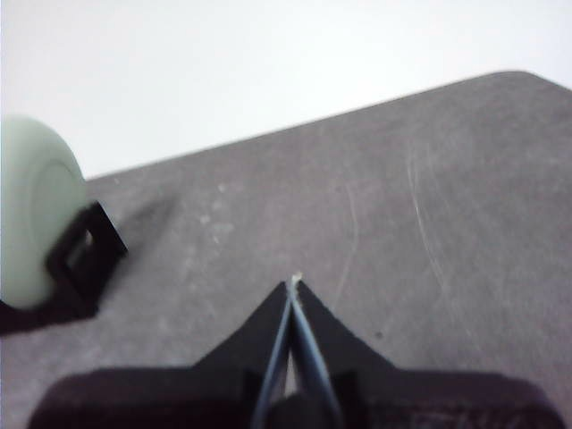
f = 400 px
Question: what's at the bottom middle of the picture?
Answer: the robot's gripper fingers

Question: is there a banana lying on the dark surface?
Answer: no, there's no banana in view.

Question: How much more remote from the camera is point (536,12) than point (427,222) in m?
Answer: 0.271 meters

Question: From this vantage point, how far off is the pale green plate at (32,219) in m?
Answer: 0.384 meters

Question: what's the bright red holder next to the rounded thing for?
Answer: the holder is actually black, not red, and it seems to be propping up the rounded thing.

